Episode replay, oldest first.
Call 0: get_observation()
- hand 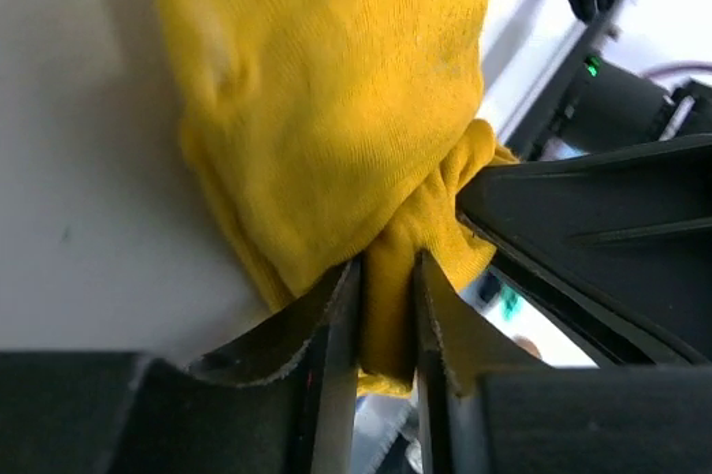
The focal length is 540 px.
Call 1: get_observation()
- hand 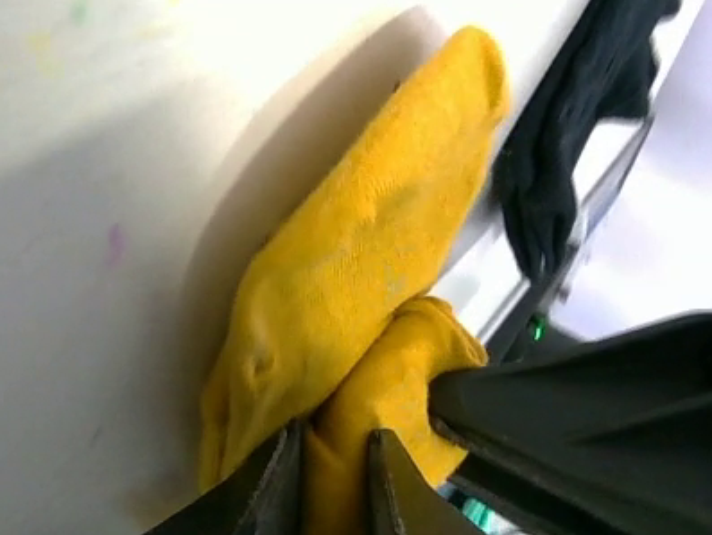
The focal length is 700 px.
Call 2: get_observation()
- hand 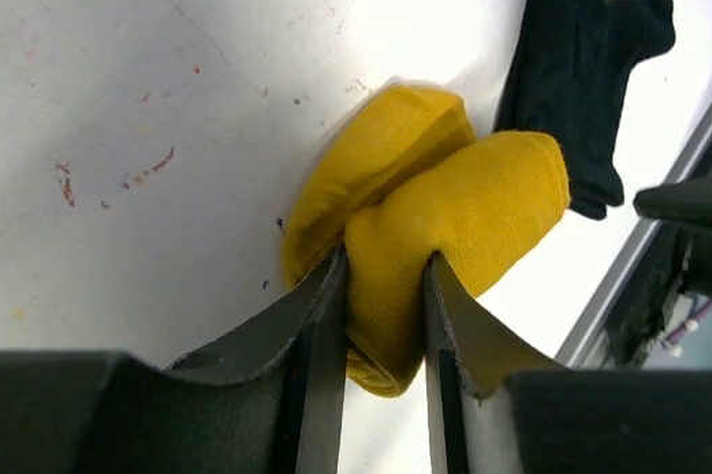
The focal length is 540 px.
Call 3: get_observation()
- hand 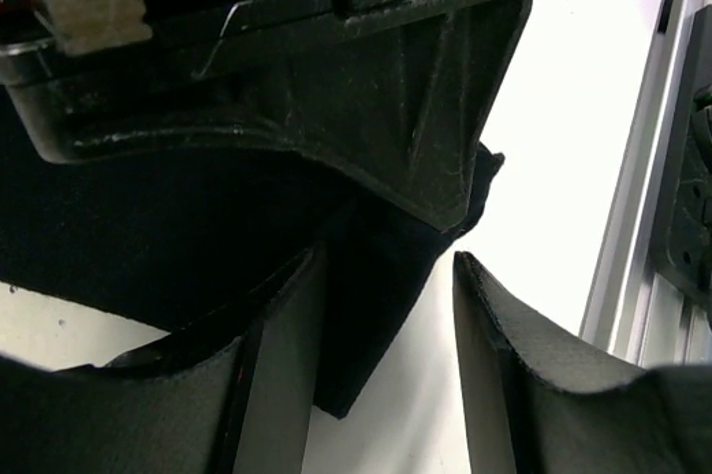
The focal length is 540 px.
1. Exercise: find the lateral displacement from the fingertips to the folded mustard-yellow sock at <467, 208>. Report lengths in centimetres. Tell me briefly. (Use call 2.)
2.1 centimetres to the right or so.
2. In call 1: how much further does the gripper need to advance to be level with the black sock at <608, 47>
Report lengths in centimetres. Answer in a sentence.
The black sock at <608, 47> is 12.6 centimetres ahead.
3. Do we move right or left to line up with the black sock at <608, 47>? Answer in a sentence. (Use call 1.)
For the black sock at <608, 47>, it's right.
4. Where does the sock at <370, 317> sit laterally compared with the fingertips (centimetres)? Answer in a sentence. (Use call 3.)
It's 0.6 centimetres to the left.
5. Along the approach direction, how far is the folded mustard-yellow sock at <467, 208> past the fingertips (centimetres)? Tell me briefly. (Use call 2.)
Around 0.9 centimetres forward.
